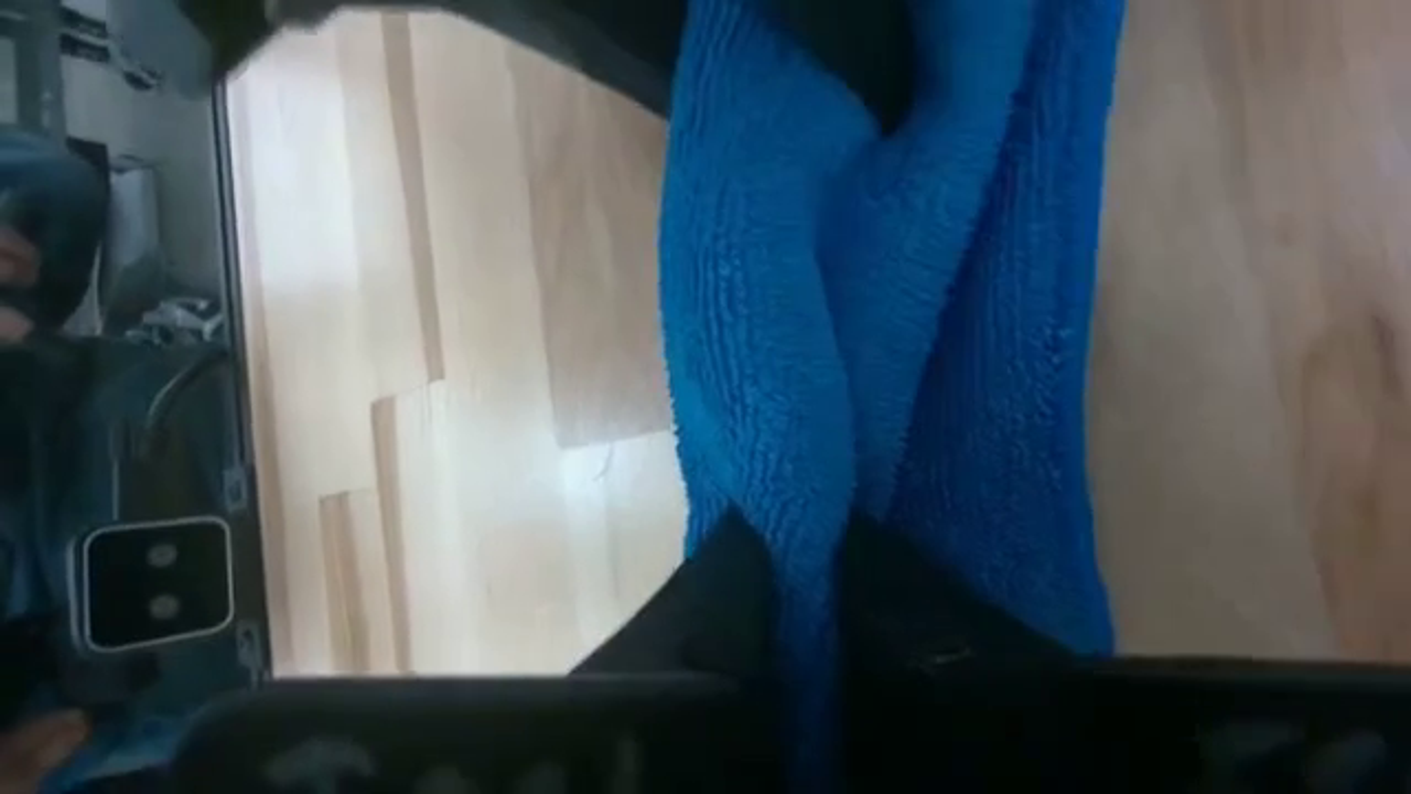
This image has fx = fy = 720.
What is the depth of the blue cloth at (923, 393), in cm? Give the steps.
Real size: about 5.6 cm
Edges: (671, 390), (1081, 396)
Size in the image = sqrt((1081 - 671)^2 + (396 - 390)^2) = 410 px
Depth = focal length * real size / size in the image = 720 * 5.6 / 410 = 9.8 cm
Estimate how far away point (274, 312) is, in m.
0.272
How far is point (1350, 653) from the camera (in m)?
0.081
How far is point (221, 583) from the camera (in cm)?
27.2
